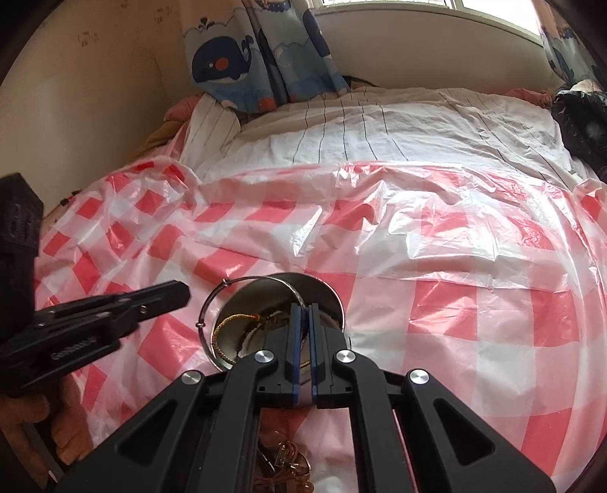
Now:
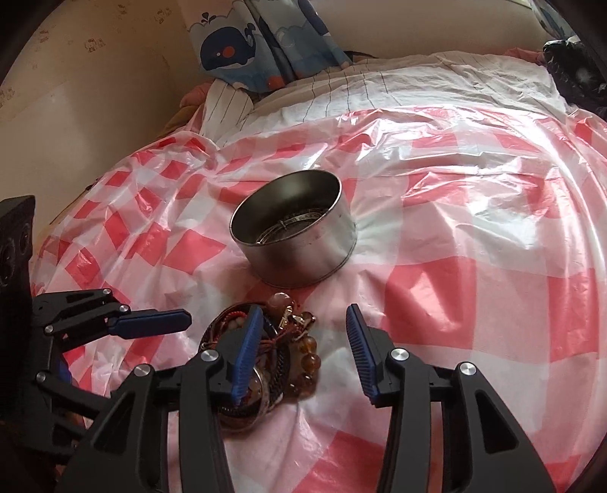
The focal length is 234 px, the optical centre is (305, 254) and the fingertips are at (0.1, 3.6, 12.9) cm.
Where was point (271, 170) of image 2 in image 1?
[256, 240]
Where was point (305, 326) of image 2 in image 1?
[302, 473]
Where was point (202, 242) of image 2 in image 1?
[178, 333]
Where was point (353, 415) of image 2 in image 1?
out of view
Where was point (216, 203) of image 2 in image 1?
[191, 279]
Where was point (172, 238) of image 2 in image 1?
[146, 323]
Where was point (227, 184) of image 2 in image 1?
[204, 249]
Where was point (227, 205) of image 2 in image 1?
[203, 283]
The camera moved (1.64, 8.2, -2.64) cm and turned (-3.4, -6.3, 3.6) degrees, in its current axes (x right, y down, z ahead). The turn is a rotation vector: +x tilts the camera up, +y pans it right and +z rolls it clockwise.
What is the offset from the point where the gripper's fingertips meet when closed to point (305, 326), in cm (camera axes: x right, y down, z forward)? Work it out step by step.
In image 1: (302, 473)
Lens distortion: too large to triangulate
Depth by eye ~ 13.1 cm
Right of the camera ~ 0.0 cm
Down from the camera ~ 4.2 cm
Offset = (right, down, depth) - fingertips = (0.0, 4.2, 13.1) - (0.1, 3.6, 12.9) = (-0.1, 0.6, 0.2) cm
Would closing now pinch that exact spot? yes
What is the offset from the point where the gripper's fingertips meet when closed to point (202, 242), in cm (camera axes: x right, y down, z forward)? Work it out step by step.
In image 1: (178, 333)
Lens distortion: too large to triangulate
Depth by eye ~ 23.3 cm
Right of the camera ~ -11.0 cm
Down from the camera ~ -1.2 cm
Offset = (right, down, depth) - fingertips = (-11.0, -1.2, 23.3) - (0.1, 3.6, 12.9) = (-11.1, -4.8, 10.4) cm
Would closing now pinch that exact spot? no
